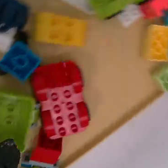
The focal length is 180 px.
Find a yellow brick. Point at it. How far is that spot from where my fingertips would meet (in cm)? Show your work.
Where the fingertips would meet: pixel (103, 149), depth ~ 9.5 cm
Yellow brick: pixel (60, 28), depth ~ 21.0 cm
Forward = object depth - fingertip depth = 21.0 - 9.5 = 11.5 cm
Right of the fingertips ~ -5.0 cm
Down from the fingertips ~ -10.1 cm
Straight-line distance = sqrt(forward**2 + right**2 + down**2) = sqrt(11.5**2 + (-5.0)**2 + (-10.1)**2) = 16.1 cm
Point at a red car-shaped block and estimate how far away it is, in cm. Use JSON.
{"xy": [62, 99], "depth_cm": 22.0}
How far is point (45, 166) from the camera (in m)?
0.244
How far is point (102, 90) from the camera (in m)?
0.264
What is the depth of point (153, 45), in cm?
25.1
